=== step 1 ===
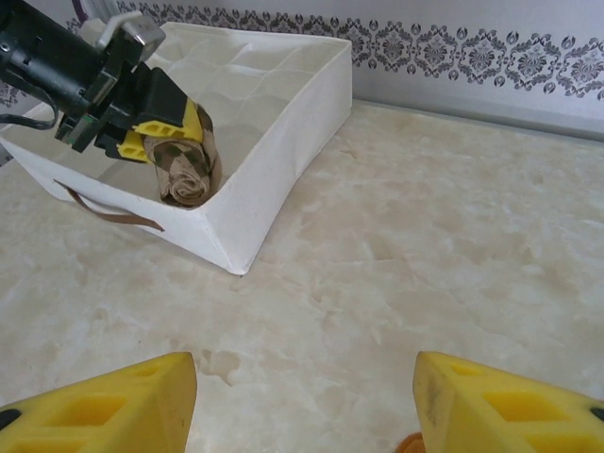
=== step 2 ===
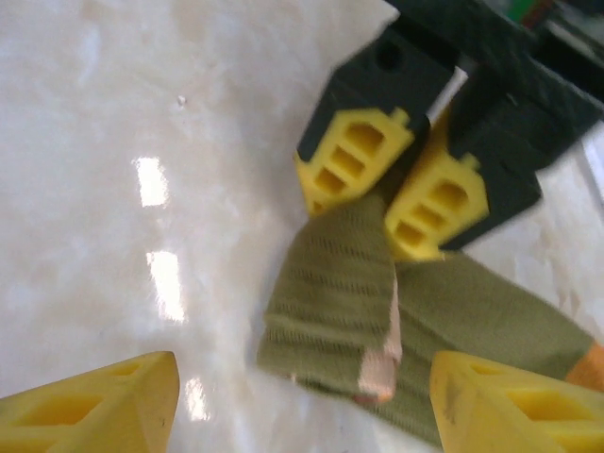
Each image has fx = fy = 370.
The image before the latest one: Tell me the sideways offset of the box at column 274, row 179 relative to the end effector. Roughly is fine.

3 centimetres to the left

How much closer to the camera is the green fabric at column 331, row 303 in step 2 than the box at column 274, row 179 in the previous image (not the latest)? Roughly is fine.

29 centimetres

